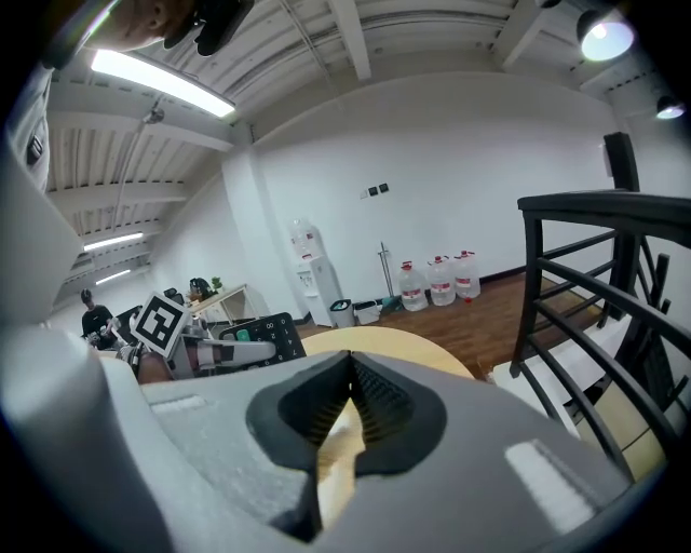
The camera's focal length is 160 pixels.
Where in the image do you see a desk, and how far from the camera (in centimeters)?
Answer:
(378, 344), 41cm
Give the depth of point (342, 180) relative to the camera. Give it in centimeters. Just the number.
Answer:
157
